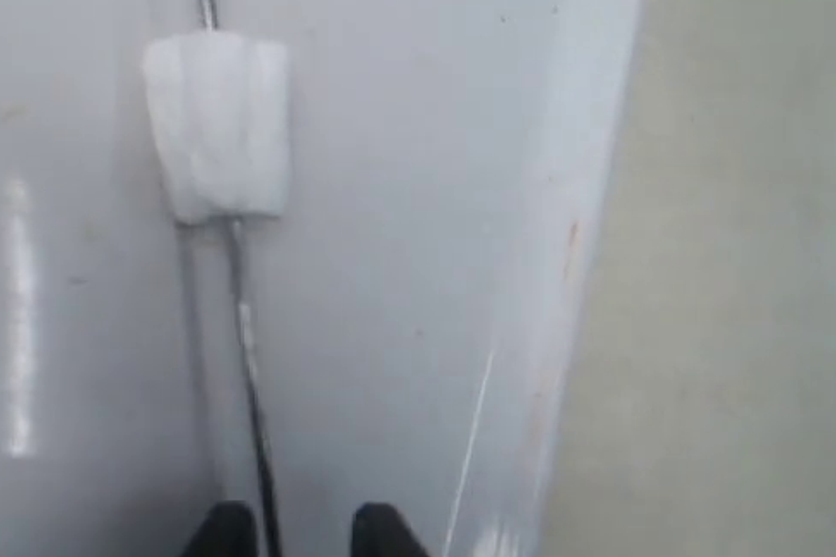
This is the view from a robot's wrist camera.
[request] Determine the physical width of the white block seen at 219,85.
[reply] 2.2 cm
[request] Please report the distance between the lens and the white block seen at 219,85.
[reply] 12.9 cm
